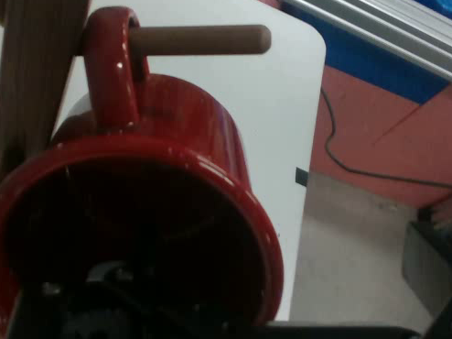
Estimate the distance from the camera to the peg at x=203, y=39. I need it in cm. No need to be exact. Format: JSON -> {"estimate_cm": 18}
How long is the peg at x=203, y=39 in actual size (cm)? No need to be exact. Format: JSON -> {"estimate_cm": 5}
